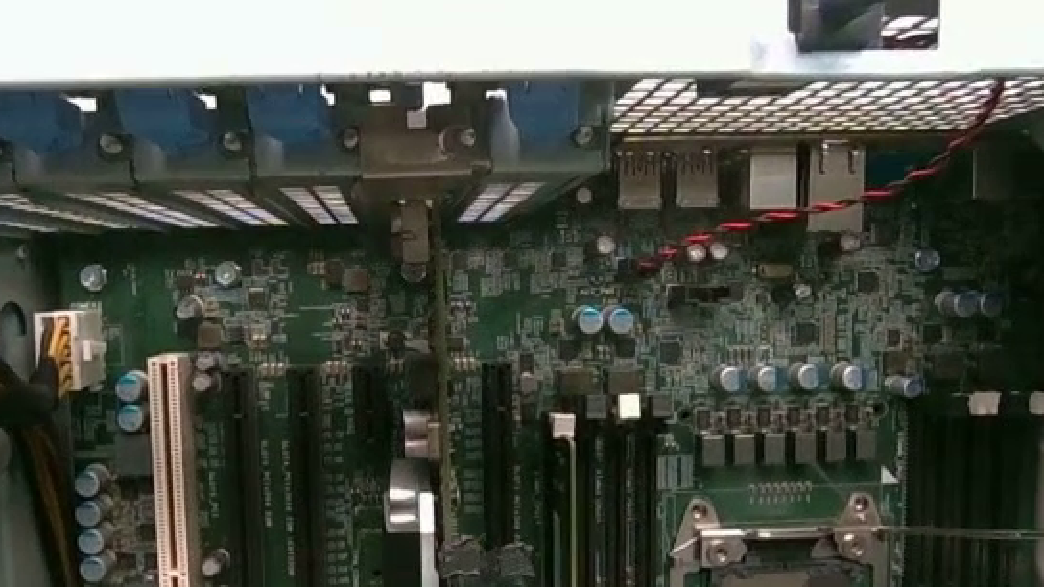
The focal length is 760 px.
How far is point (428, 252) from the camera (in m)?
0.169
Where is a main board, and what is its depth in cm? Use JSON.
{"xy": [676, 434], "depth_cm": 24.9}
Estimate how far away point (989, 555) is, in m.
0.255
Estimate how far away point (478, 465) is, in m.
0.245
